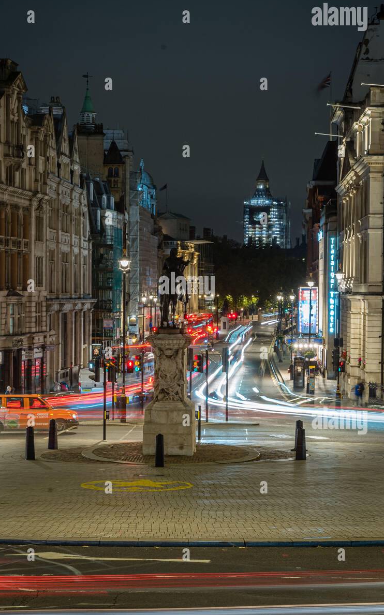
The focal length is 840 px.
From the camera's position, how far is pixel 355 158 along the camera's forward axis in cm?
5664

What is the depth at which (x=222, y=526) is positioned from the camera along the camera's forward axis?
1473cm

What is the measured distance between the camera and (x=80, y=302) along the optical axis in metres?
71.2

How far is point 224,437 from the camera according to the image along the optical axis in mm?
31414

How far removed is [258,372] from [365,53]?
29593 mm

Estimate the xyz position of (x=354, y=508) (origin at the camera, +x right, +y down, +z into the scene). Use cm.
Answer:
(318, 393, 1649)

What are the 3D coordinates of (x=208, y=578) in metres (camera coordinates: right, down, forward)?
(0.23, 3.74, 11.65)

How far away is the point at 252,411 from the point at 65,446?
1874cm

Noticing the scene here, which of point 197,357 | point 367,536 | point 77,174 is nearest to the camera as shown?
point 367,536

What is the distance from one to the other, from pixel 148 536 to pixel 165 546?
0.47 meters

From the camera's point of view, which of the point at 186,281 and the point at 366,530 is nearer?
the point at 366,530

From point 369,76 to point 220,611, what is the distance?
182ft

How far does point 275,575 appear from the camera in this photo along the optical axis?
11847 millimetres

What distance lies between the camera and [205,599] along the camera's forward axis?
10.5 meters

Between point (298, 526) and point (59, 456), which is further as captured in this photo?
point (59, 456)

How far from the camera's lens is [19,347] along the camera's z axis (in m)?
54.0

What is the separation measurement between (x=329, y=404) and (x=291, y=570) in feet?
124

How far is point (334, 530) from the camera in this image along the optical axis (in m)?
14.5

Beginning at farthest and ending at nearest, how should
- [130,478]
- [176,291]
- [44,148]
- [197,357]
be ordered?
[44,148]
[197,357]
[176,291]
[130,478]

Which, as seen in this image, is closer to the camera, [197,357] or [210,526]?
[210,526]

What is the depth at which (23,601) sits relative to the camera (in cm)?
1047

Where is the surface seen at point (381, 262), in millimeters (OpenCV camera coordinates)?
(11333, -2689, 50490)

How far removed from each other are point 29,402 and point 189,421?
40.3ft
